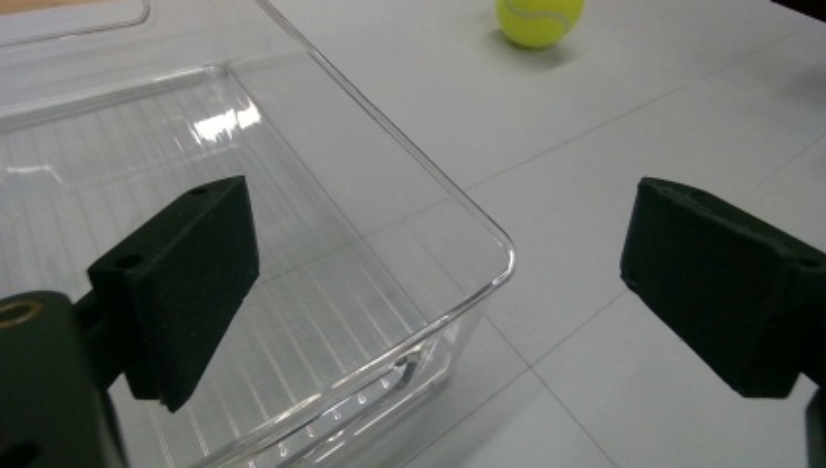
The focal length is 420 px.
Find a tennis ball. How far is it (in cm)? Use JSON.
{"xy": [542, 28], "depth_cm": 31.5}
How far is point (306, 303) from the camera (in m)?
0.177
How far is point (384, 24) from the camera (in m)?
0.349
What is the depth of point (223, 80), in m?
0.271
